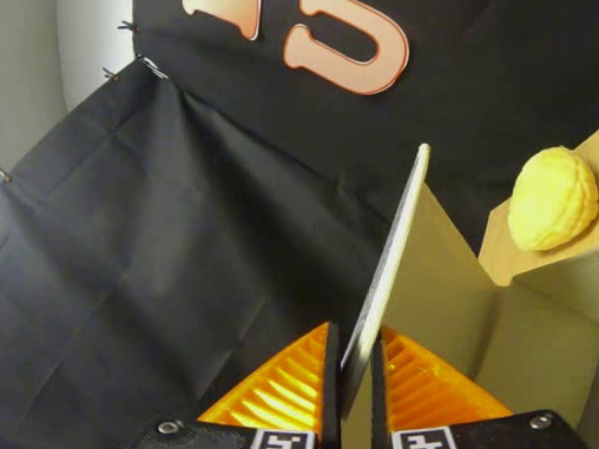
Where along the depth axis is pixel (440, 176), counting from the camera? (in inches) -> 37.3 inches.
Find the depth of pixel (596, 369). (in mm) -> 294 millimeters.
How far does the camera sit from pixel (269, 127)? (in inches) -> 46.5 inches.
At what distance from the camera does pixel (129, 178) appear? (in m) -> 1.154 meters.
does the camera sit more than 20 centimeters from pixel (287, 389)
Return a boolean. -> False
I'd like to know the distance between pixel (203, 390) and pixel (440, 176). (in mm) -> 920 millimeters.
